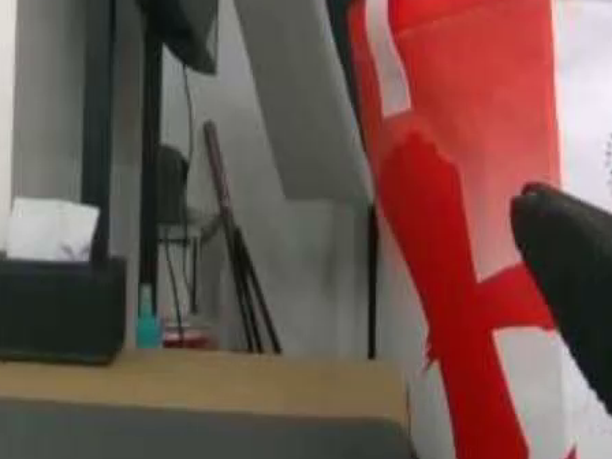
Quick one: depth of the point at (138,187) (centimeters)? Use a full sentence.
The point at (138,187) appears at a camera distance of 165.7cm.
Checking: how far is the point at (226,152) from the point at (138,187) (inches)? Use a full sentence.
The actual distance between the point at (226,152) and the point at (138,187) is close to 76.3in.
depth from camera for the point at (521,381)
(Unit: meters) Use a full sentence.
The distance from the camera to the point at (521,381) is 0.384m.
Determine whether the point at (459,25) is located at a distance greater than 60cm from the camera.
no
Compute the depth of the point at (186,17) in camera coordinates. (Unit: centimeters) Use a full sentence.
The distance between the lens and the point at (186,17) is 110.0cm.
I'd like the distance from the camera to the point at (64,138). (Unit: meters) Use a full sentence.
The z-distance from the camera to the point at (64,138) is 1.120m.
